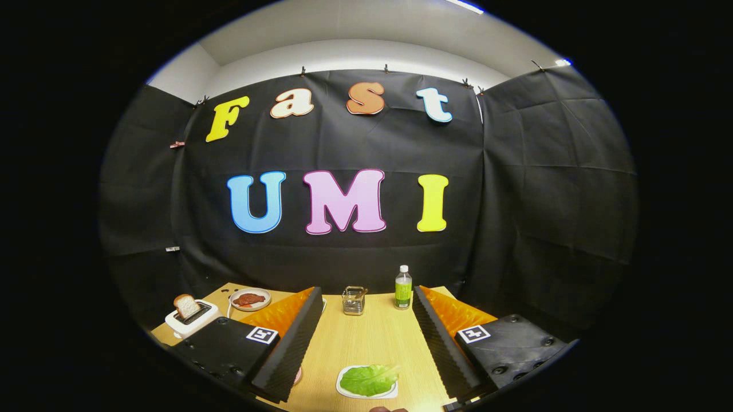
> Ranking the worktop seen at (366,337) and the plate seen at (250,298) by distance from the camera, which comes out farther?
The plate
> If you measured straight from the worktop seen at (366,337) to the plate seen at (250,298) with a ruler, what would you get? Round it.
Roughly 55 cm
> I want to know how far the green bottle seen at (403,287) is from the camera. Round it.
Roughly 62 cm
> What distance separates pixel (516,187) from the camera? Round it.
Roughly 76 cm
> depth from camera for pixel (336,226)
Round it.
Roughly 83 cm
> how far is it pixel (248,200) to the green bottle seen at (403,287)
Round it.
Roughly 82 cm
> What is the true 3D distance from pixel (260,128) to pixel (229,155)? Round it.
Roughly 24 cm
